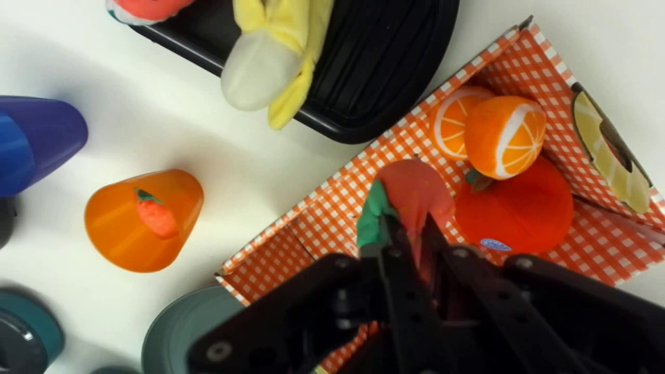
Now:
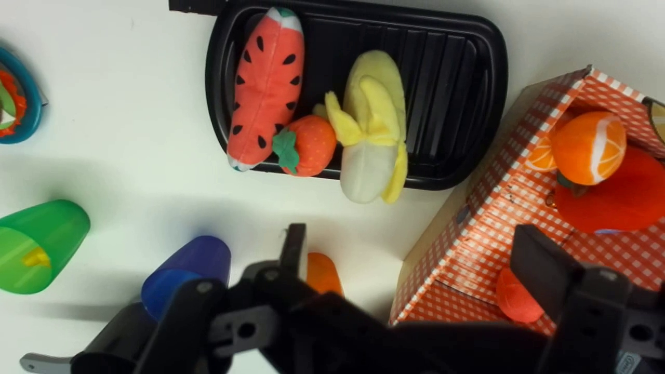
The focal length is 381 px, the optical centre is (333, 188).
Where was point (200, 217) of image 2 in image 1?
[64, 78]
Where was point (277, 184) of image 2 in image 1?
[167, 71]
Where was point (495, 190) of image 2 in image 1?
[386, 135]
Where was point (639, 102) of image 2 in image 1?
[568, 86]
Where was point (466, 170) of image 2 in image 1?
[375, 128]
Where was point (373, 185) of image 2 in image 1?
[256, 86]
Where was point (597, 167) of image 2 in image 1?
[502, 152]
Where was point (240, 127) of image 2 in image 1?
out of view
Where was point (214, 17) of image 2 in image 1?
out of view
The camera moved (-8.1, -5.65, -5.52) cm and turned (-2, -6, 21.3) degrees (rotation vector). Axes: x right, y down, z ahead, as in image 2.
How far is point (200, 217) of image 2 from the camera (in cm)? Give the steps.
In image 1: (64, 78)
Lens distortion: small
With the camera's turn undone = (64, 78) rotated by (2, 6, -21.3) degrees = (96, 164)
Parallax in x = 96 - 200 = -104 px
Pixels from centre = 96 - 333 = -237 px
Depth = (focal length * move right - pixels from centre * move ahead) / parallax = (381 * (-8.1) - (-237) * (-5.52)) / (-104) = (-3086.1 - 1308.24) / (-104) = -4394.34 / (-104) = 42.3 cm
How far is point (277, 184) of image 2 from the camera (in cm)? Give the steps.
In image 1: (167, 71)
Lens distortion: small
With the camera's turn undone = (167, 71) rotated by (2, 6, -21.3) degrees = (179, 121)
Parallax in x = 179 - 277 = -98 px
Pixels from centre = 179 - 333 = -154 px
Depth = (focal length * move right - pixels from centre * move ahead) / parallax = (381 * (-8.1) - (-154) * (-5.52)) / (-98) = (-3086.1 - 850.08) / (-98) = -3936.18 / (-98) = 40.2 cm
